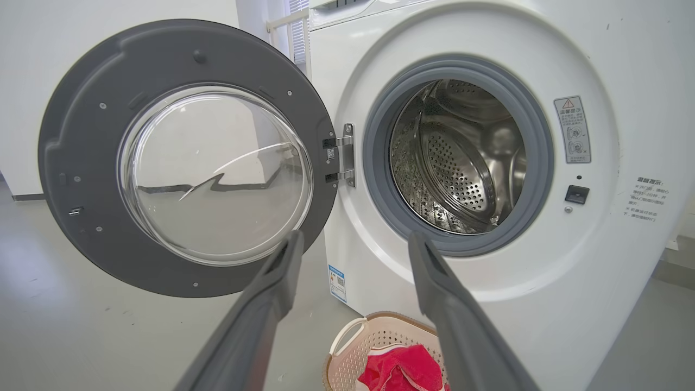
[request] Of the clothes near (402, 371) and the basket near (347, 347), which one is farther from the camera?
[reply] the basket
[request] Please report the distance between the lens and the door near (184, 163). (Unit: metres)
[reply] approximately 0.372 metres
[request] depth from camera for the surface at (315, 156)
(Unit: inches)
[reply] approximately 20.1 inches
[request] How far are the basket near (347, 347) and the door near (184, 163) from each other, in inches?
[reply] approximately 16.6 inches
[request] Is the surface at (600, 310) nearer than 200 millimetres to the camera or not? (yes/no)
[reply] no
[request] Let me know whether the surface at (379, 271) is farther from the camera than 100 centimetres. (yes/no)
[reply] no
